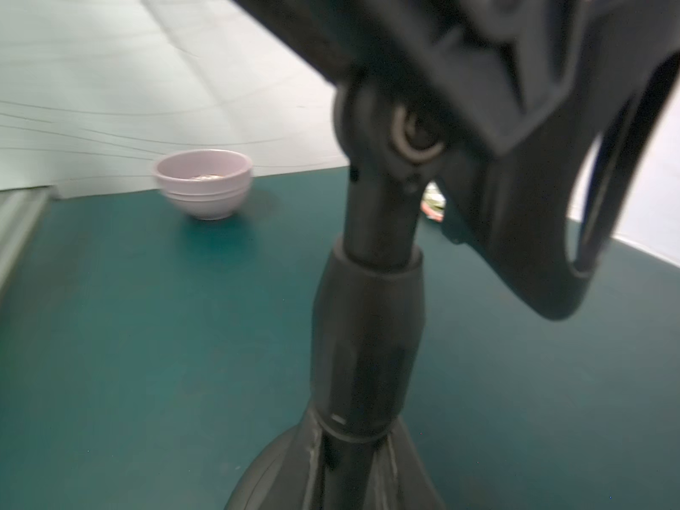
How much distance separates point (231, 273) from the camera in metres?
0.316

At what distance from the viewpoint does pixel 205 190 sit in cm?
35.2

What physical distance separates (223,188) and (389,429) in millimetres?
352

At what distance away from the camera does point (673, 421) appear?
0.219 m

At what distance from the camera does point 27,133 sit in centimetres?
38.7

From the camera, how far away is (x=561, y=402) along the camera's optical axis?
8.83 inches

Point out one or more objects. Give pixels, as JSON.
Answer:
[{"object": "rod", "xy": [365, 344]}]

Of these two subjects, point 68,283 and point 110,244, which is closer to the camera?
point 68,283

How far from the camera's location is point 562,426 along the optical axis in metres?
0.209

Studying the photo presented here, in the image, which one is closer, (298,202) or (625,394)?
(625,394)

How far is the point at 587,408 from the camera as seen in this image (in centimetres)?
22.2

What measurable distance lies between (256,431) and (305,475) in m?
0.143

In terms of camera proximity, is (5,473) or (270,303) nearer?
(5,473)

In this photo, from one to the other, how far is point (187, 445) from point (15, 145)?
0.473 metres

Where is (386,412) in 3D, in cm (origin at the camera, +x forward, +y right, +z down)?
(6.6, 1.1, 3.4)

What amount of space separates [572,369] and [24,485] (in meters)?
0.387

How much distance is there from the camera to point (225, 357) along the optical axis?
23.1 cm

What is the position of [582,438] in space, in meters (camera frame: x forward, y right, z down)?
(0.203, 0.172, 0.121)
